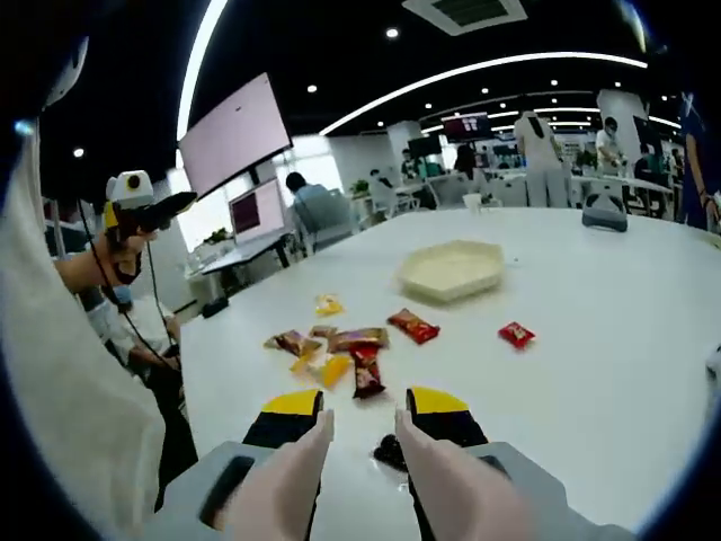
**Give me the range from the camera to the point at <198, 337>. Tell me briefly.**
Maybe 475 mm.

**Estimate, in the real 3D scene, the distance from the point at <256, 212> to the point at <267, 123>. Tell me briefly.**
Somewhere around 396 mm.

**How far away does the point at <267, 123> sit from the point where this was shot? Tell me briefly.**
I'd say 676 mm.

**What is the depth value of the point at <472, 296>? Tell me briefly.**
Looks like 353 mm.

